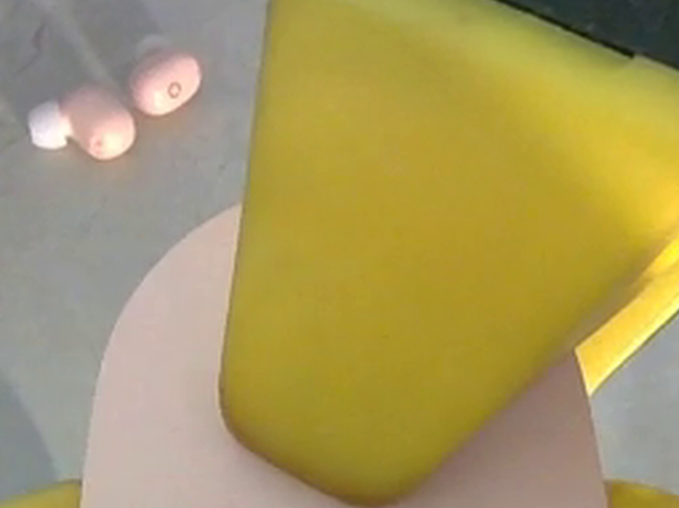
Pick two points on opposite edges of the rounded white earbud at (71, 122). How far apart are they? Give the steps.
True size ≈ 2.7 cm
Edges: (30, 122), (134, 122)
Size in the image = 134 - 30 = 104 px
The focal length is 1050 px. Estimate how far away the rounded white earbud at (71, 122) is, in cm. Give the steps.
Depth = focal length × true size / size in the image = 1050 × 2.7 / 104 = 27.3 cm
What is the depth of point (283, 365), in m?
0.08
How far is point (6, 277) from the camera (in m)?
0.25
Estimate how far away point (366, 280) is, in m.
0.07
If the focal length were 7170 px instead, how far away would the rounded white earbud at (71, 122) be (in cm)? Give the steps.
Depth = focal length × true size / size in the image = 7170 × 2.7 / 104 = 186.1 cm
